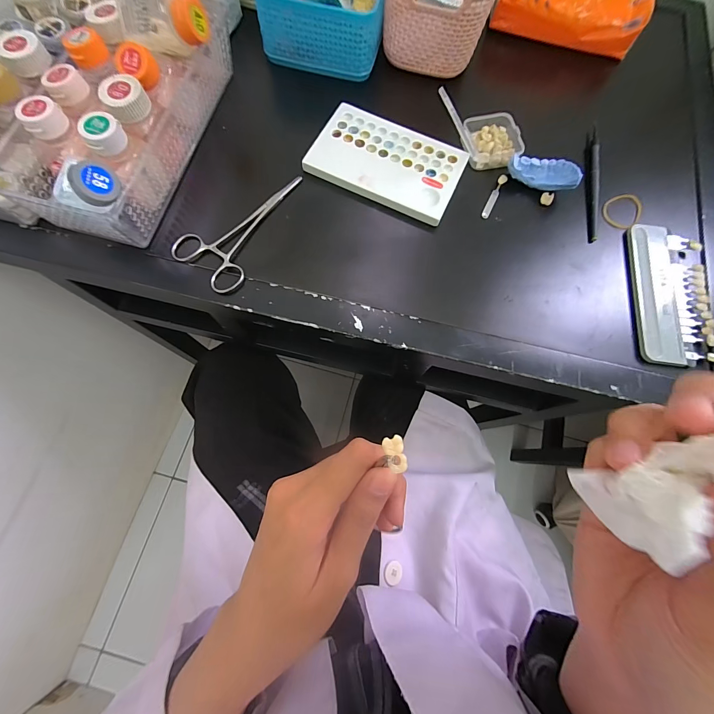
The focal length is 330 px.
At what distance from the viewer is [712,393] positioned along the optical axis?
0.111 meters

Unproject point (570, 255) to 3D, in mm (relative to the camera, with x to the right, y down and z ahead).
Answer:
(219, -104, 335)

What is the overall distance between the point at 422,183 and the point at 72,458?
0.764m

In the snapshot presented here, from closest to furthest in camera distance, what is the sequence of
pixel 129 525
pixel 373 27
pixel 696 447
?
1. pixel 696 447
2. pixel 373 27
3. pixel 129 525

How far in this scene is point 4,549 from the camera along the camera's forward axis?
520mm

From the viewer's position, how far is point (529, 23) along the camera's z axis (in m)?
0.386

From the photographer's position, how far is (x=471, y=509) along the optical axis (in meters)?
0.364

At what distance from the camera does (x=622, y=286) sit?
32.7 cm

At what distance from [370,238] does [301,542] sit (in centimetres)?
27.8

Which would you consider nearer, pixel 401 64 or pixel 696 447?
pixel 696 447

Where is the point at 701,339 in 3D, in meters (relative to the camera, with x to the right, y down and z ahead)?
(0.324, -0.017, 0.308)

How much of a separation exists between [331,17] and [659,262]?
41.7 centimetres

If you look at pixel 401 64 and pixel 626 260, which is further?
pixel 401 64

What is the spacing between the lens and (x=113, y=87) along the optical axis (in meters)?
0.267

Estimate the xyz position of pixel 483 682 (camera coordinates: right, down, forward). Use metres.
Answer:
(0.073, 0.188, 0.189)

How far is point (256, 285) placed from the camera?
0.304 meters

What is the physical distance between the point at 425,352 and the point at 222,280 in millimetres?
198

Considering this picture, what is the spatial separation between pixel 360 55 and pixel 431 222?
210mm

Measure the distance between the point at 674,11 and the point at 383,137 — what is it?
0.481m

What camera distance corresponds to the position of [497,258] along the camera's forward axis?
32.8cm

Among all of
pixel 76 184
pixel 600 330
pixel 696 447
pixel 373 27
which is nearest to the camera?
pixel 696 447

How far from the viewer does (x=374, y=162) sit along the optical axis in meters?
0.340

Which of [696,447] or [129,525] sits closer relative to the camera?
[696,447]
